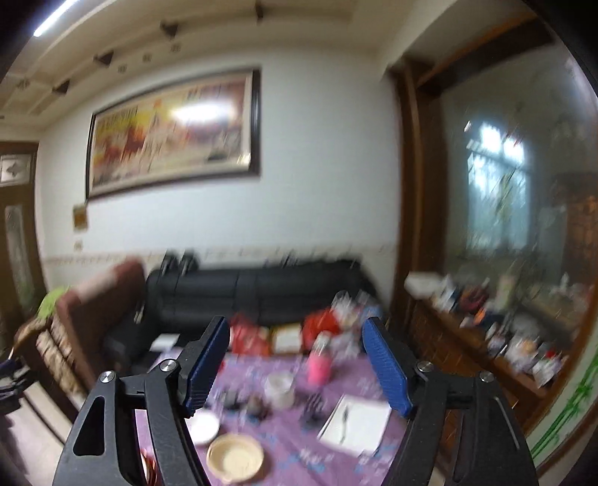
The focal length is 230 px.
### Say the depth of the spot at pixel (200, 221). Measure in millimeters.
~1765 mm

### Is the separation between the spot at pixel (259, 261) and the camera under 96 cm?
No

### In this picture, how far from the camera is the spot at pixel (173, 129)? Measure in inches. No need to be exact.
~61 in

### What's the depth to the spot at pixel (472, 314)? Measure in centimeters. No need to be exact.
~88 cm

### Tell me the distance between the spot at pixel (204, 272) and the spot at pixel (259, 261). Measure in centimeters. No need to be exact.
~46 cm

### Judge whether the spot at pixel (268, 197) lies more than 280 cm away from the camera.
No

